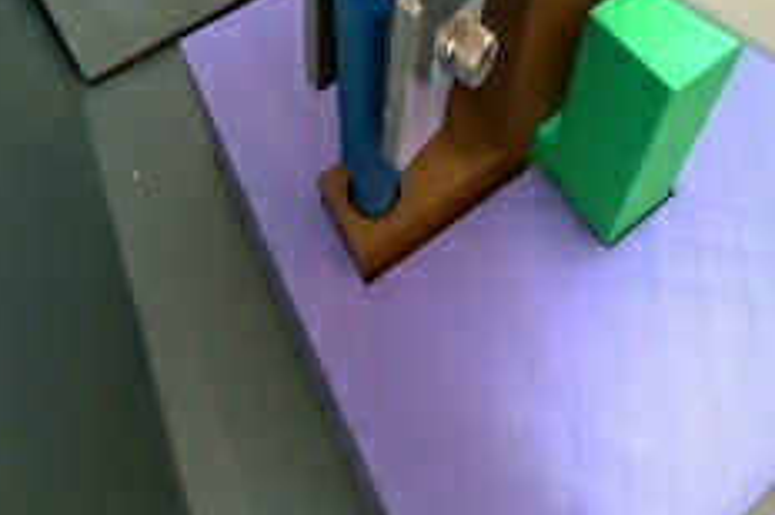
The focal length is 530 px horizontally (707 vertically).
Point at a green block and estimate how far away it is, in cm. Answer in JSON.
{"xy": [649, 75], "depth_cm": 14.0}
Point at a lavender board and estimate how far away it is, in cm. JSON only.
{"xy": [539, 423], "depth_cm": 15.2}
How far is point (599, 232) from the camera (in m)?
0.177
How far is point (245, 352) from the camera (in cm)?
22.9
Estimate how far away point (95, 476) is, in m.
0.164
